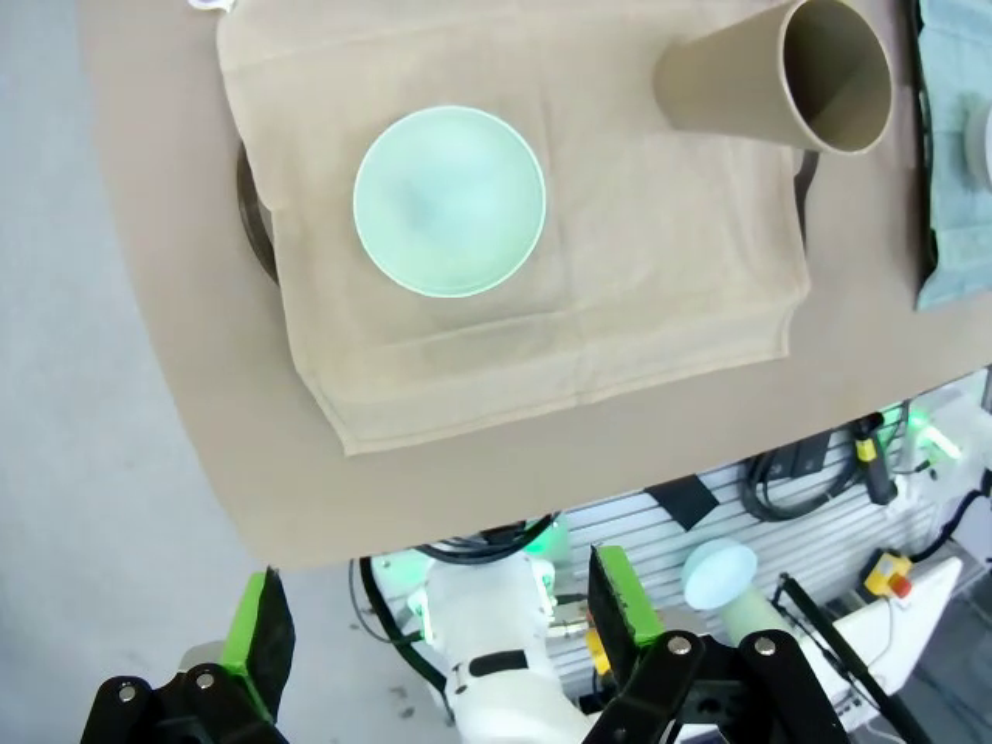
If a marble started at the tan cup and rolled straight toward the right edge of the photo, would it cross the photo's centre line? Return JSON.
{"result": "no"}
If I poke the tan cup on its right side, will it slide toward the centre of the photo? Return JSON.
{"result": "yes"}
